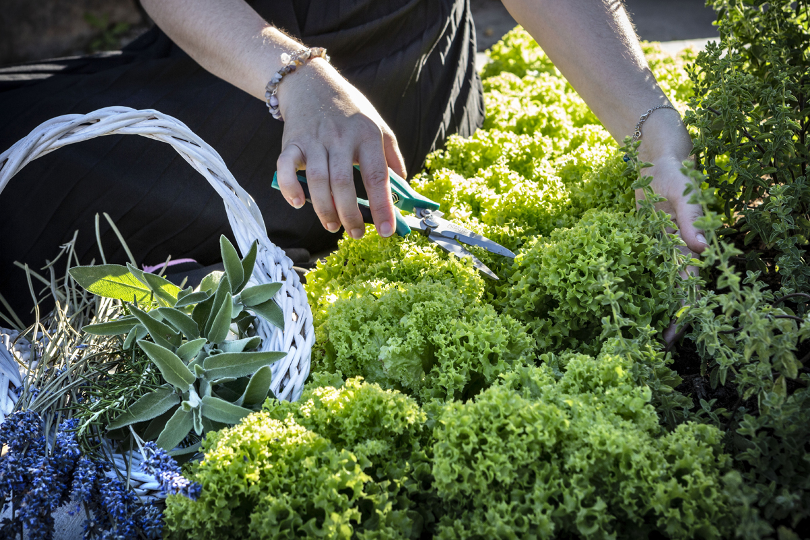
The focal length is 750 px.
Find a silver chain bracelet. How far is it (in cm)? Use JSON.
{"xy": [641, 122], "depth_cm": 56.9}
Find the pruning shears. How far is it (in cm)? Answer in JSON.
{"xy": [426, 222], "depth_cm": 57.8}
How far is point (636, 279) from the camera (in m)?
0.520
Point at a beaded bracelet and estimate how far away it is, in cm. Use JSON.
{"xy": [289, 69], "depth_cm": 55.0}
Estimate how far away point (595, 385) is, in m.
0.444
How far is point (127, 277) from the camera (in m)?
0.499
